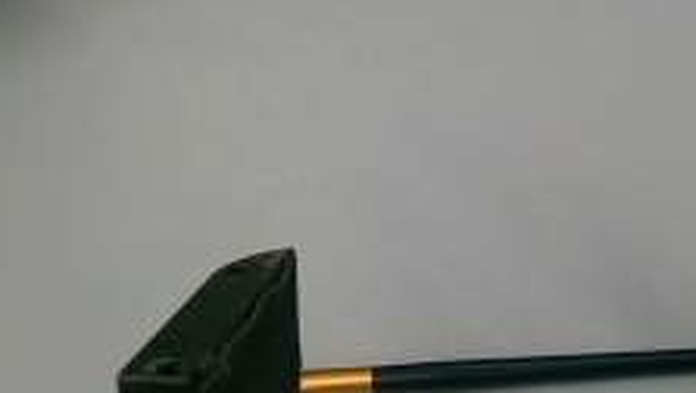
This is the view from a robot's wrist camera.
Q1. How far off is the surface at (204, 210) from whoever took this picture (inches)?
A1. approx. 9.9 inches

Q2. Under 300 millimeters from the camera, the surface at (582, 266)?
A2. yes

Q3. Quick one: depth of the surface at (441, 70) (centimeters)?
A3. approx. 26.6 centimeters

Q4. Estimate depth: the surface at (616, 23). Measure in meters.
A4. approx. 0.258 meters

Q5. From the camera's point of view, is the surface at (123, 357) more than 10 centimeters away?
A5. yes

